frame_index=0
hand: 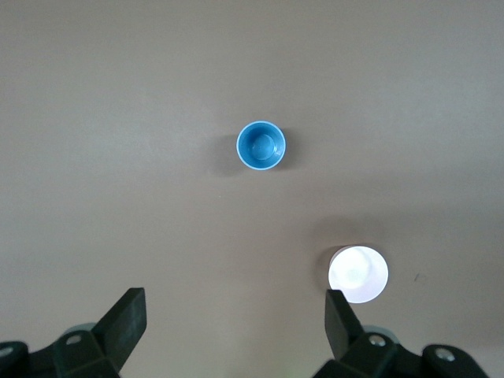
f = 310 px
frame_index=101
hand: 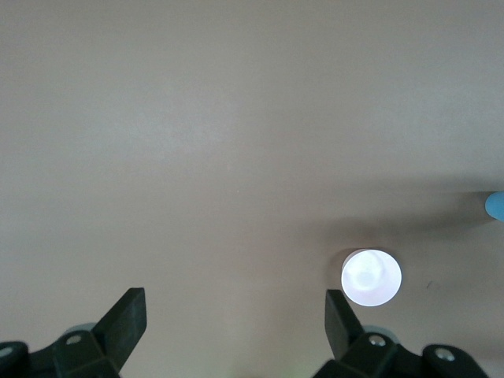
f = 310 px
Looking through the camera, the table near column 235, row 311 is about 67.3 centimetres away.
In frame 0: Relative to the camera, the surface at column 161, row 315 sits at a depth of 66.8 centimetres.
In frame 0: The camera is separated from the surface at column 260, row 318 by 66.4 centimetres.
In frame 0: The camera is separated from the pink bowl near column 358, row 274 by 63.9 centimetres.
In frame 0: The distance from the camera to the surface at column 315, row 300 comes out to 65.7 centimetres.
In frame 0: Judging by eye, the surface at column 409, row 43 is 58.7 centimetres from the camera.
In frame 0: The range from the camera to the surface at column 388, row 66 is 59.3 centimetres.
